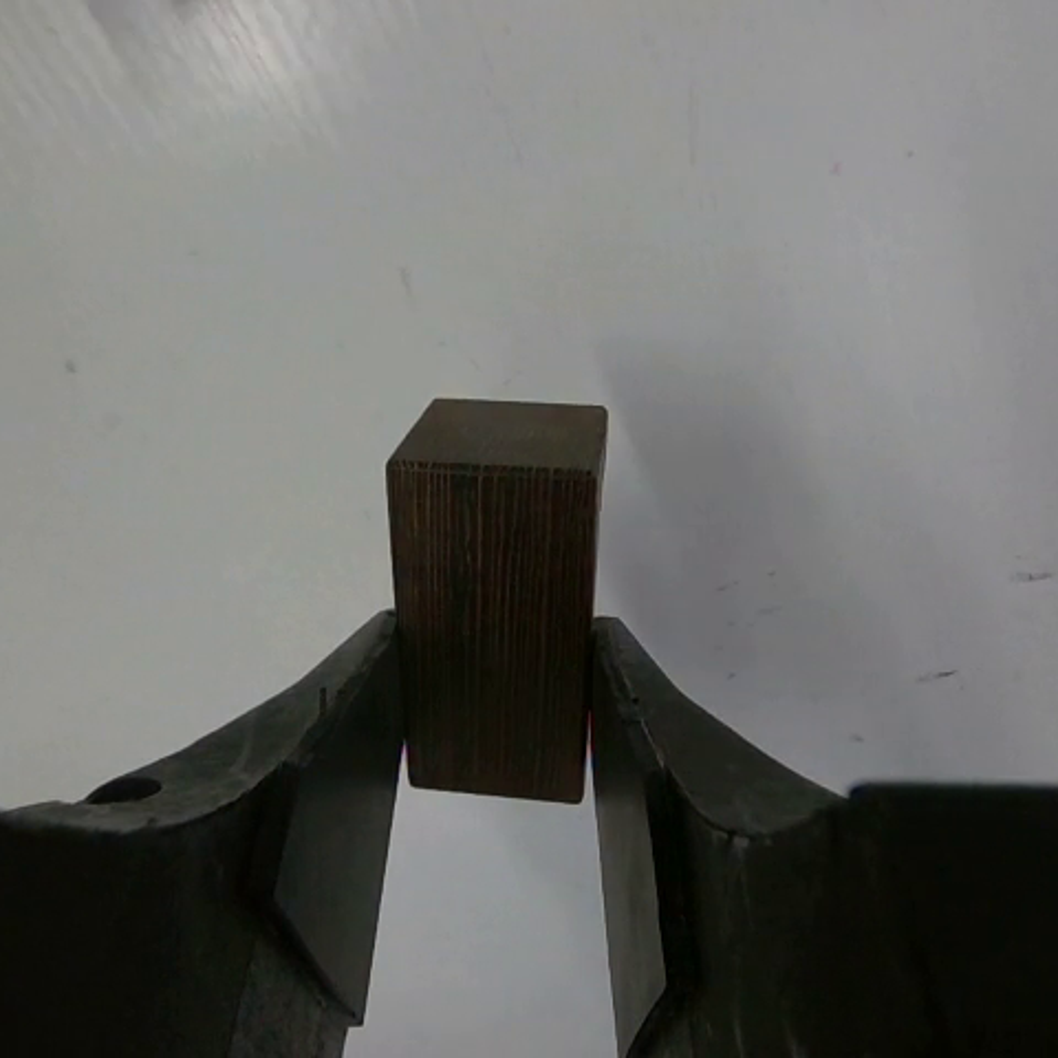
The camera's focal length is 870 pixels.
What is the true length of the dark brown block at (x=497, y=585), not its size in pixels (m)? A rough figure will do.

0.06 m.

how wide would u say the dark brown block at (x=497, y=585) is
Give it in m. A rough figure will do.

0.03 m.

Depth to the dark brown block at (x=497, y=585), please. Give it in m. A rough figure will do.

0.12 m.

